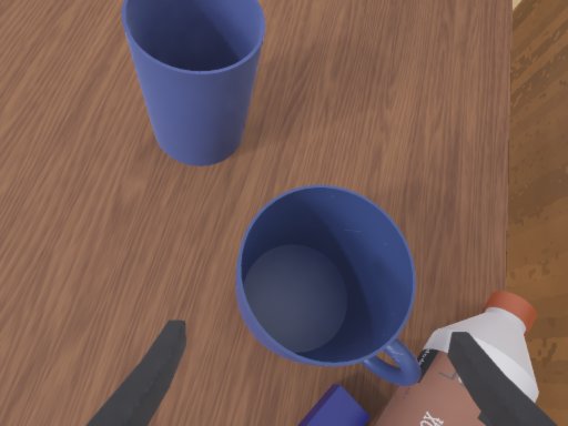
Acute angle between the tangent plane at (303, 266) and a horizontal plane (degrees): 0°
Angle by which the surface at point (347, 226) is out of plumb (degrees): 4°
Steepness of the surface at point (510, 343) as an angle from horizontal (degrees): 34°
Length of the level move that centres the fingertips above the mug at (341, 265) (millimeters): 46 millimetres
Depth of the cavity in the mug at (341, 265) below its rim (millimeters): 87 millimetres
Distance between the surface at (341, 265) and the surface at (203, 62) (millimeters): 184 millimetres
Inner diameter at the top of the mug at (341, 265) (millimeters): 91 millimetres
